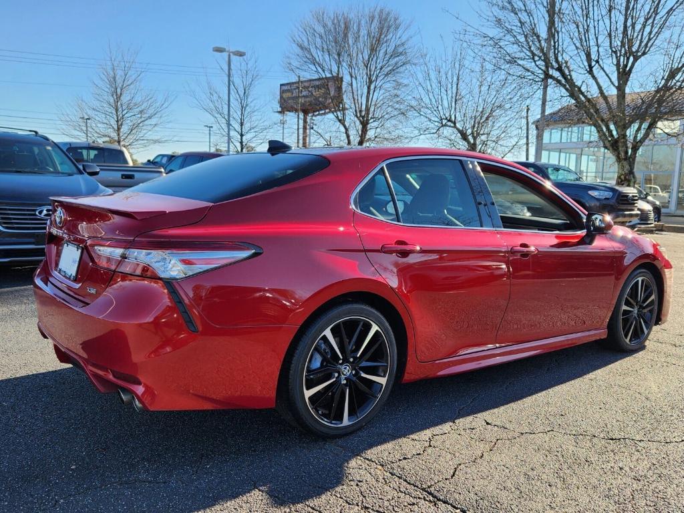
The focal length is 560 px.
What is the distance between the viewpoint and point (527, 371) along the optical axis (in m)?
3.96

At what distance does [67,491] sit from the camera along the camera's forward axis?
228cm

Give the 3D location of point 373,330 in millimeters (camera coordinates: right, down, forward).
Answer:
(157, 377, 2830)

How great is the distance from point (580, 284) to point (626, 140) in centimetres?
1891

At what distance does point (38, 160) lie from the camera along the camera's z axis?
739 centimetres

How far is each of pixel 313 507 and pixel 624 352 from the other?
3.19 metres

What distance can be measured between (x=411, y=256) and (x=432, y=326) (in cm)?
42

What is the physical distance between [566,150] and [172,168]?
28.1m

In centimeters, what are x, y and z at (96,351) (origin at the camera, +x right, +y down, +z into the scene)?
(-106, 41, 241)

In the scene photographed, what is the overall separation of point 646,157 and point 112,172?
27.6 meters

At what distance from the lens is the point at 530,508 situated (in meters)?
2.30

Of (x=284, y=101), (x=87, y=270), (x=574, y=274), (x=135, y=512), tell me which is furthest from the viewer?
(x=284, y=101)

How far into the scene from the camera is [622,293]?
13.9ft

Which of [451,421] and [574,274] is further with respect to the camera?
[574,274]

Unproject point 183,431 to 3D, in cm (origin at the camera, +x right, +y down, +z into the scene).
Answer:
(-81, 89, 285)

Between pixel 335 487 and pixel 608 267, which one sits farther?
pixel 608 267

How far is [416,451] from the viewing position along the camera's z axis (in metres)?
2.74

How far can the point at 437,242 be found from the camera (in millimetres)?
3064

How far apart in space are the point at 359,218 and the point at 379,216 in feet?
0.49

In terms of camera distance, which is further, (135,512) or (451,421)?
(451,421)

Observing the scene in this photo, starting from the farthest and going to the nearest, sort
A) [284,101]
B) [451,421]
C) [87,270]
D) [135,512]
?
[284,101] > [451,421] > [87,270] > [135,512]

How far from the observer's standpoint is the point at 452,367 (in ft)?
10.6

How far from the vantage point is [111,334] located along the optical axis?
2.33 meters
